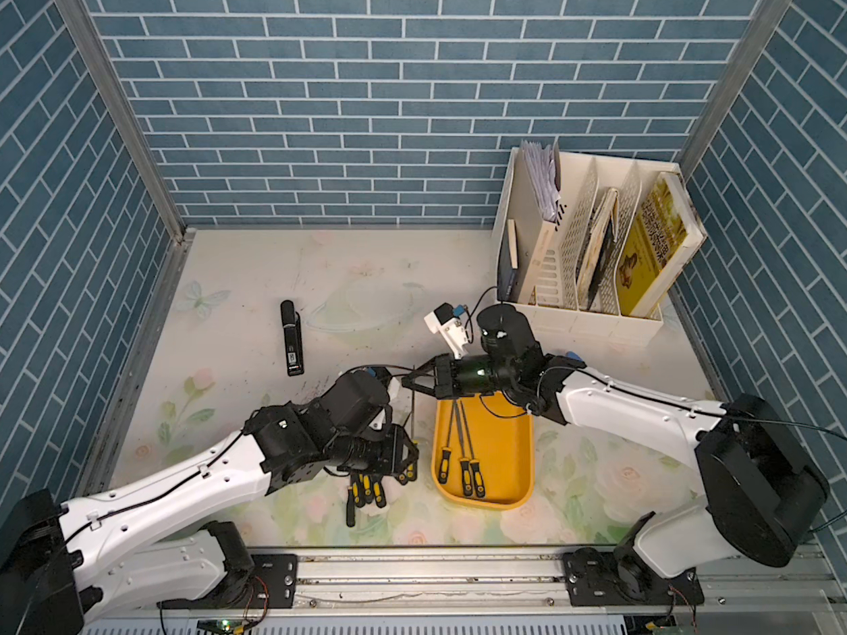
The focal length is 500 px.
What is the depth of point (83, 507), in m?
0.44
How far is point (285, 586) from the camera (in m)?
0.74
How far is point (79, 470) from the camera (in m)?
0.90
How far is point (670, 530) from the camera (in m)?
0.58
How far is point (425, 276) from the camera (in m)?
1.15
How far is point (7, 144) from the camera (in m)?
0.72
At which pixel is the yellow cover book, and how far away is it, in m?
(669, 236), 0.901 m
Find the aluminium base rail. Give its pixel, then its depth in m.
(725, 604), 0.734 m
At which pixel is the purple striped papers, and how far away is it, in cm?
(542, 160), 93.6 cm
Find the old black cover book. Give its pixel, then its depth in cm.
(593, 272), 103.9 cm
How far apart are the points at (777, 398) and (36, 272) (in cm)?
124.9
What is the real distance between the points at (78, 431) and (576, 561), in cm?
86.6
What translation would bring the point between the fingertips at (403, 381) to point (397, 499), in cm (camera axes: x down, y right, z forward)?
20.4, -1.1, 2.6
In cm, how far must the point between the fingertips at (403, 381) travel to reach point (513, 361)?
20.8
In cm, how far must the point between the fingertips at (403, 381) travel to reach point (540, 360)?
22.7
